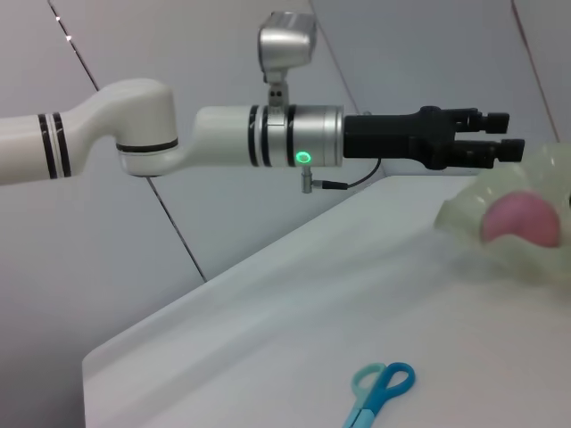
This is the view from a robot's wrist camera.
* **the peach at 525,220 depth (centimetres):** 47
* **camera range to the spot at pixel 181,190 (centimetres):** 87
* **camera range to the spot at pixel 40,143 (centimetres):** 44
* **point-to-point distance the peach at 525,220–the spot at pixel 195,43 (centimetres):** 60
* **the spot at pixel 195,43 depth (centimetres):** 86
